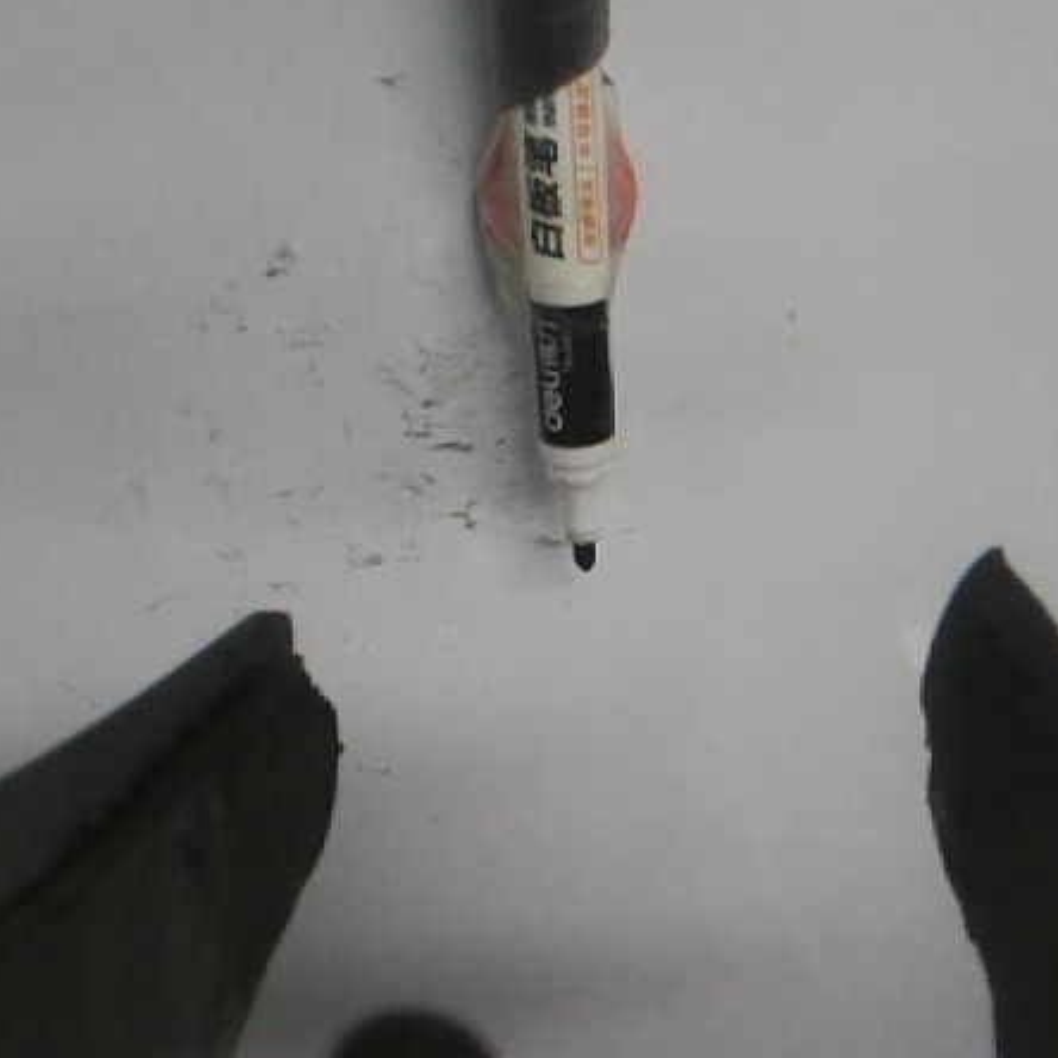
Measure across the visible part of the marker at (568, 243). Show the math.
Real size ≈ 2.5 cm
Edges: (489, 243), (620, 243)
Size in the image = 620 − 489 = 131 px
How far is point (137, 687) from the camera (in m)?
0.263
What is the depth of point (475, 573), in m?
0.257
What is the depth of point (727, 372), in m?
0.241
